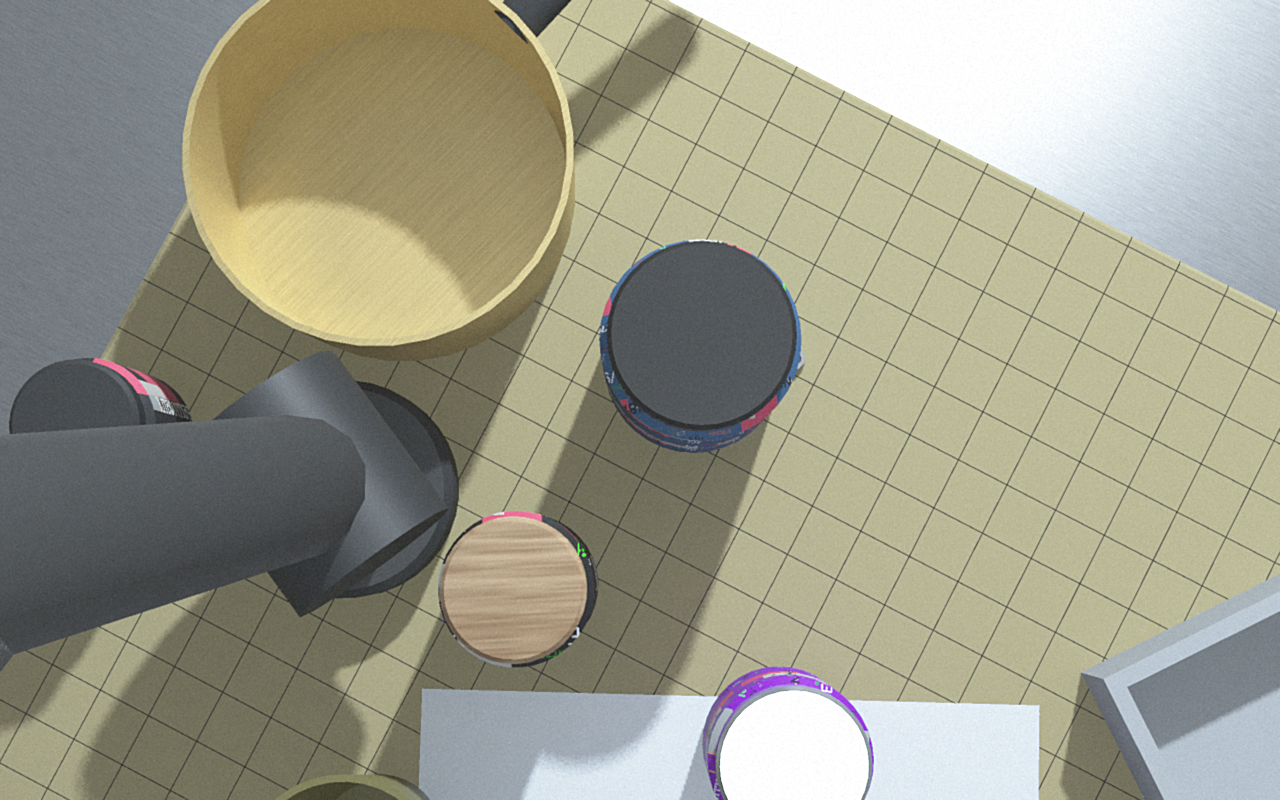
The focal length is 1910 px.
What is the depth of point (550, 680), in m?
0.906
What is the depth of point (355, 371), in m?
0.917
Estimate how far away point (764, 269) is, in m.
0.789
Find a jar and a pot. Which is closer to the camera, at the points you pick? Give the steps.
Jar: at (699, 345), depth ~ 78.6 cm
Pot: at (384, 168), depth ~ 92.1 cm
Depths: 78.6 < 92.1
Closer: jar
